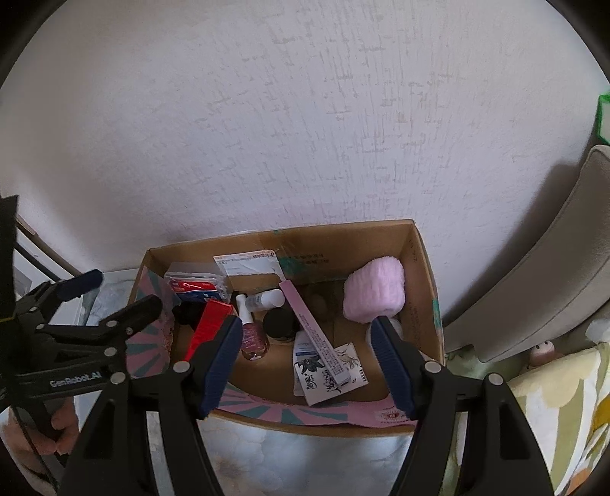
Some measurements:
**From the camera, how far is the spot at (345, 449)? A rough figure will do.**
around 7 inches

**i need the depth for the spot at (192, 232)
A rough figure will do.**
around 11 inches

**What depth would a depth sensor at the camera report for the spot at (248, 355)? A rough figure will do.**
around 10 inches

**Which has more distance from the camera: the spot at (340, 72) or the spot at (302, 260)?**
the spot at (302, 260)

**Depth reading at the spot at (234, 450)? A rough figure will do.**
around 8 inches

